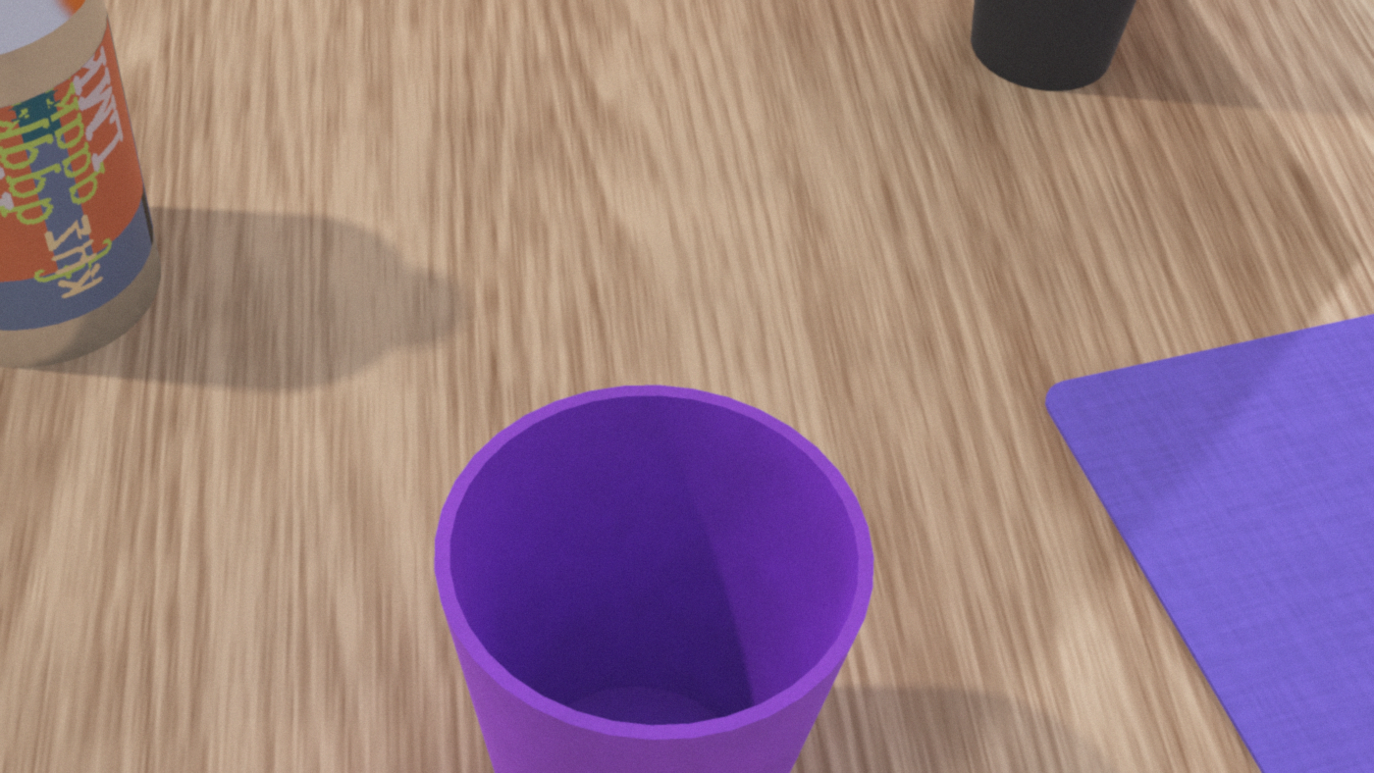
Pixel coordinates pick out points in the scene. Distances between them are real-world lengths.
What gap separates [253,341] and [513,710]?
0.698 feet

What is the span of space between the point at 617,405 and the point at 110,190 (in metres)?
0.179

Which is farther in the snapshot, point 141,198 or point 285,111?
point 285,111

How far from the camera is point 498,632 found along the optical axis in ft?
1.319

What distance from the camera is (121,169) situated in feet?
1.617

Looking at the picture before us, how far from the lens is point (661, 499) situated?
40.9 centimetres

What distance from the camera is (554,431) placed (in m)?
0.388

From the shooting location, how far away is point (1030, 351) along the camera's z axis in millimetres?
539

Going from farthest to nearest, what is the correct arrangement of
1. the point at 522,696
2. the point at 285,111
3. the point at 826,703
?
the point at 285,111 > the point at 826,703 > the point at 522,696

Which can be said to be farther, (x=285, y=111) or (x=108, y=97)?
(x=285, y=111)

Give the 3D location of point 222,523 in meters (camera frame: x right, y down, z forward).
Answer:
(-0.121, 0.036, 0.481)

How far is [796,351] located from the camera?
1.750 ft

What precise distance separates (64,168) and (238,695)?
14.2 centimetres

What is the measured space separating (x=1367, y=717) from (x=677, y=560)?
18.1 centimetres

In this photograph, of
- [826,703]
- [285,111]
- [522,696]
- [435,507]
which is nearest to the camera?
[522,696]

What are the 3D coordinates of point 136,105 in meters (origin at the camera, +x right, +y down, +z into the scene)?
(-0.175, -0.090, 0.589)

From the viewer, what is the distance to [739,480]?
0.399m

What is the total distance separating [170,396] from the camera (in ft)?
1.668

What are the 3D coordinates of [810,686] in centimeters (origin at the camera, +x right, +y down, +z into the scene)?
(2.3, 5.6, 34.4)

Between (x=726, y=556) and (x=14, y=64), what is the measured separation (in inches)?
8.15

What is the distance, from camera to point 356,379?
51.7cm

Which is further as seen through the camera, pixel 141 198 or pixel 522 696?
pixel 141 198

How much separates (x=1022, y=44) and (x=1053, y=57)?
0.037 feet
